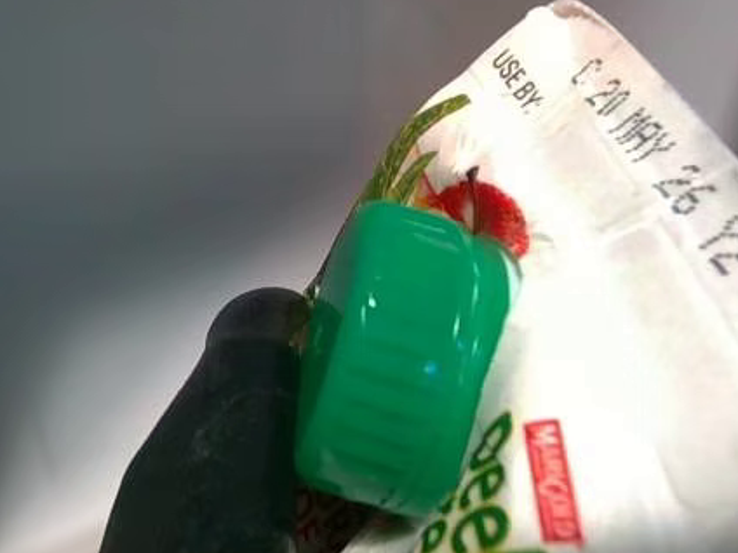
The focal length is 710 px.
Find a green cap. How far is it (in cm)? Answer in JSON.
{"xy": [415, 291], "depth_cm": 6.3}
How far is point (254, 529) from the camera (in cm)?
5.8
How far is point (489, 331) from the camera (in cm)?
6.4
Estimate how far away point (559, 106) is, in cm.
7.3
